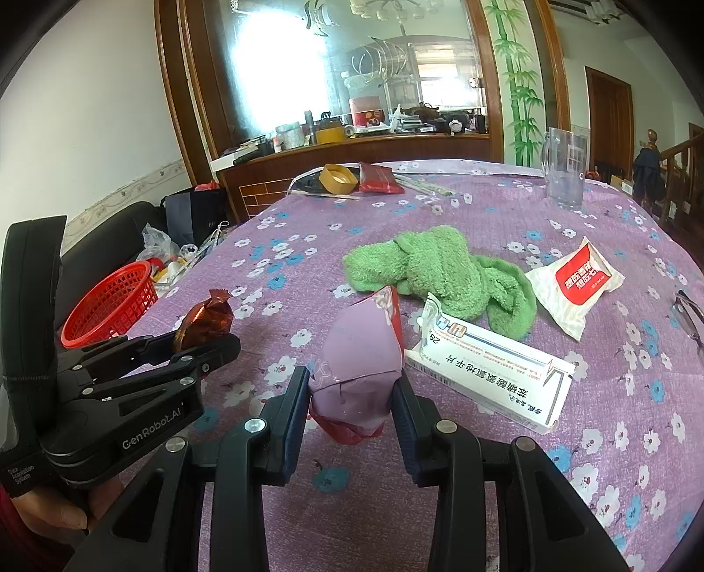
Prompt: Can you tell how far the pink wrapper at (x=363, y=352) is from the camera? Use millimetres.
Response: 109 mm

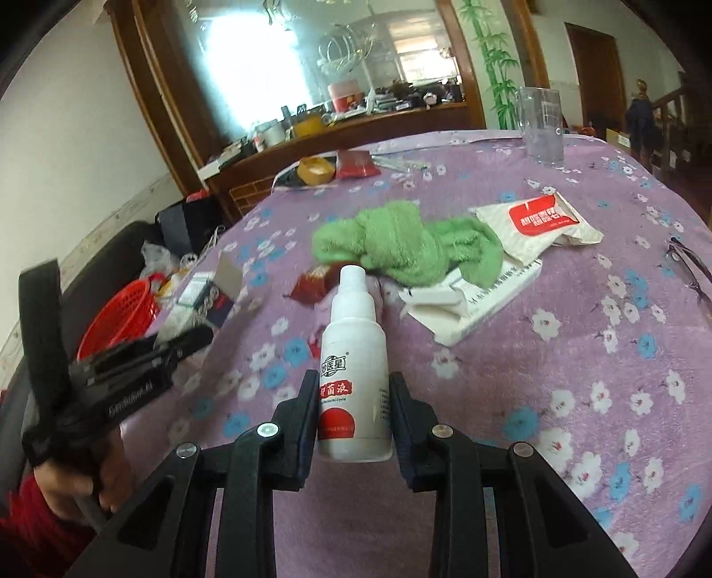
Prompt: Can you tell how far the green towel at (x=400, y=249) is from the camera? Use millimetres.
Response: 192 mm

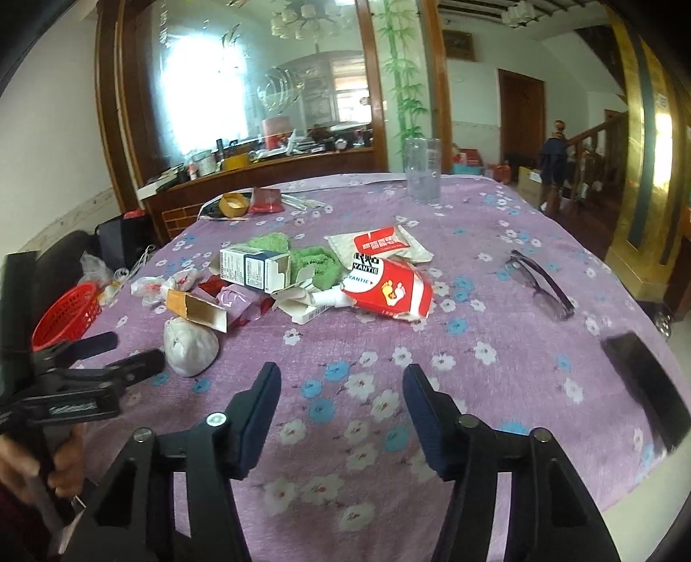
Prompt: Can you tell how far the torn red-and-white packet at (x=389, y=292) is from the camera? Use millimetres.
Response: 252 mm

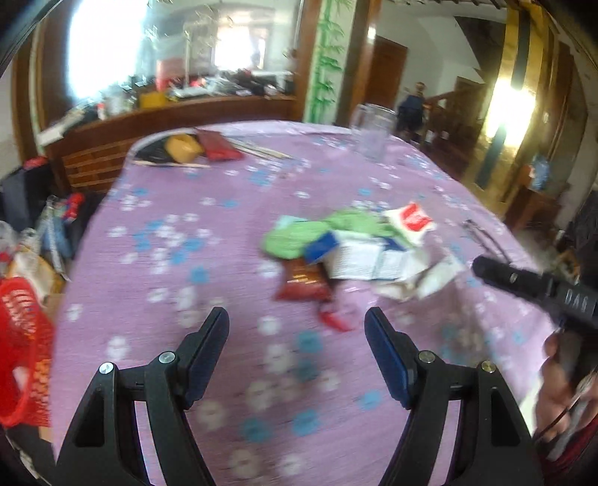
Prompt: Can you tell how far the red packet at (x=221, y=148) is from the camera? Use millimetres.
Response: 446 mm

